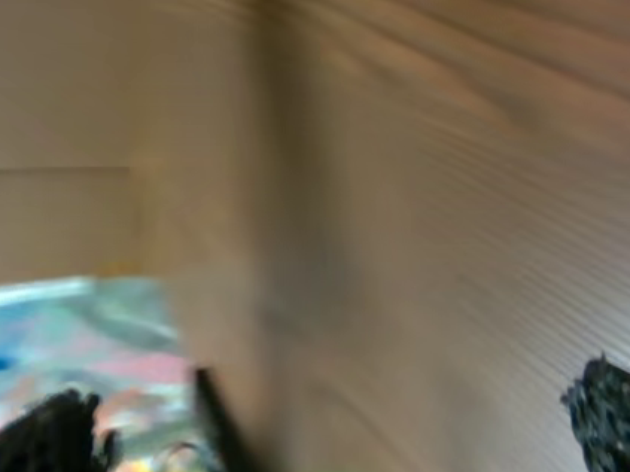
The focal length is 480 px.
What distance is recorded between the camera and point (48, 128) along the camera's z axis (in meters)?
0.741

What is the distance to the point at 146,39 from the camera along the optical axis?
0.732 meters

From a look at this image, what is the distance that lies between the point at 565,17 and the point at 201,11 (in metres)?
0.414

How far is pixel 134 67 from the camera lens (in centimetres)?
75.2

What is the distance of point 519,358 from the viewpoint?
18.6 cm

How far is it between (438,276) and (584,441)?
5.54 inches

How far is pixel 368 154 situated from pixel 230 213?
0.234 meters

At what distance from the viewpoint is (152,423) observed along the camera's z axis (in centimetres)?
109.2

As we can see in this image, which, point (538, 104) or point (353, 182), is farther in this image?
point (353, 182)

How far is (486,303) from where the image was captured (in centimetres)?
19.8

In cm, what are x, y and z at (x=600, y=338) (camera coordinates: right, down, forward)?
(9.4, 3.4, 15.7)

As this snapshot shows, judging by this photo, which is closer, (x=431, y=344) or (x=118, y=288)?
(x=431, y=344)

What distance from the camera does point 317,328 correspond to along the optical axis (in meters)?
0.328

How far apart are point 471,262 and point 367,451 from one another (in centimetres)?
15.0

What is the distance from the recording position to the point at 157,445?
1.126 meters

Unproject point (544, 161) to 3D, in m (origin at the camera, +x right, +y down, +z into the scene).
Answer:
(0.081, -0.026, 0.170)

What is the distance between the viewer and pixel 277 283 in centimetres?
38.1

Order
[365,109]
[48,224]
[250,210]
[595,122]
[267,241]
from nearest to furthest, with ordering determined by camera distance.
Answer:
[595,122] → [365,109] → [267,241] → [250,210] → [48,224]

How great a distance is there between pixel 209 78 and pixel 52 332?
64.8cm

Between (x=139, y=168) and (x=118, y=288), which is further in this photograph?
(x=118, y=288)

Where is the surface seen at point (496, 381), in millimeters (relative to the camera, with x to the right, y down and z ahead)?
(74, 60, 196)

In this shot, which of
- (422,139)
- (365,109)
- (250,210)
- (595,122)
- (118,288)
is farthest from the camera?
(118,288)

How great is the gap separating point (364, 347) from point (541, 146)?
15.6 cm
